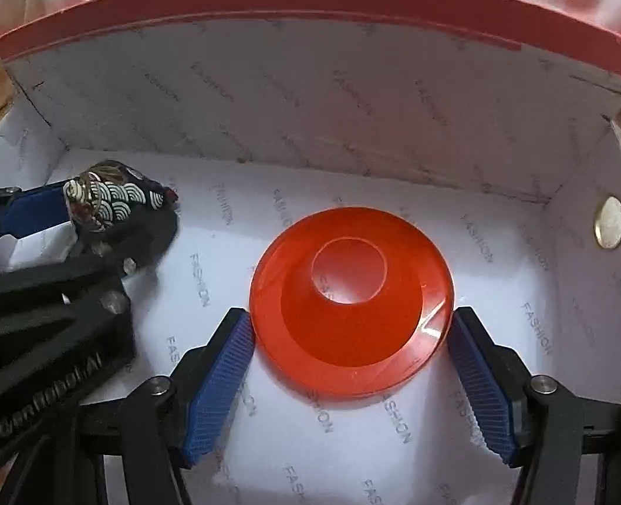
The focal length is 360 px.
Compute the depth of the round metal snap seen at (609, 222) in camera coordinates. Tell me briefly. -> Depth: 3.5 inches.
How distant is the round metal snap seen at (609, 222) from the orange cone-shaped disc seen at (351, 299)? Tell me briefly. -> My estimate is 3.6 inches.
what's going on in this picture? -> a black gripper with blue finger pads is reaching around a shiny orange-red disc inside a white-lined container with a red edge.
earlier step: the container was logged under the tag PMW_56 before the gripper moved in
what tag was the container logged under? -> the container was logged under the tag PMW_56.
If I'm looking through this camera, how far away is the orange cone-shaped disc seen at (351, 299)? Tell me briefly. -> Close to 4.5 inches.
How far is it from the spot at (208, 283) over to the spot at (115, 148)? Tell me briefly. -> Around 4.2 inches, point to point.
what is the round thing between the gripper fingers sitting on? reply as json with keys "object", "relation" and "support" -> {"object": "orange-red round disc", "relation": "on", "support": "white printed lining"}
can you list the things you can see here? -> there's a shiny orange-red disc, a black gripper with blue pads, a white lining with printed words, a red rim, a round metal snap and a patterned bit of fabric at the left.
